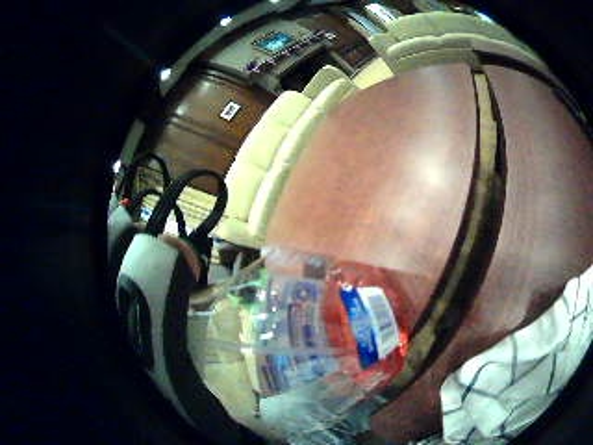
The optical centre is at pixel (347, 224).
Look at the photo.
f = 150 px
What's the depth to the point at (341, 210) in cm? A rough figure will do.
25 cm.
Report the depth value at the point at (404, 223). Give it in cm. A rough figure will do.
16 cm.
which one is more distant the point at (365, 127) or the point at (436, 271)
The point at (365, 127).
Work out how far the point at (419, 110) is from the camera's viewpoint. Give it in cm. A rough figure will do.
19 cm.
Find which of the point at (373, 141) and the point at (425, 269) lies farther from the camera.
The point at (373, 141).
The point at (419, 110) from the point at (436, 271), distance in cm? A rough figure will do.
25 cm.
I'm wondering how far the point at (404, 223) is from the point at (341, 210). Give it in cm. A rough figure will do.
12 cm.
